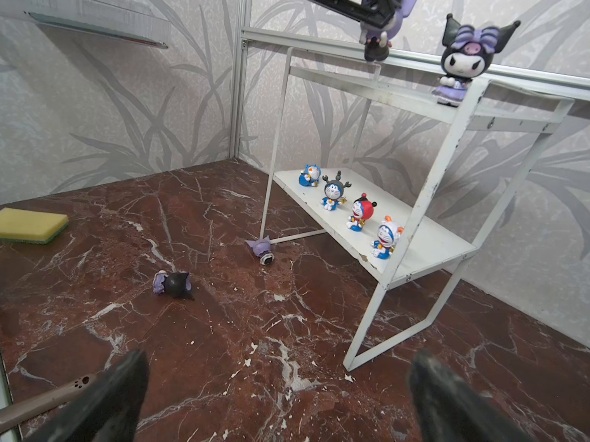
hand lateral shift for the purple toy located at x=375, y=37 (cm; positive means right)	9.9
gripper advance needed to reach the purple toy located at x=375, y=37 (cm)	22.6
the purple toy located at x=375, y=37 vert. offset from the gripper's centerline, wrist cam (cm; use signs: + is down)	-11.3
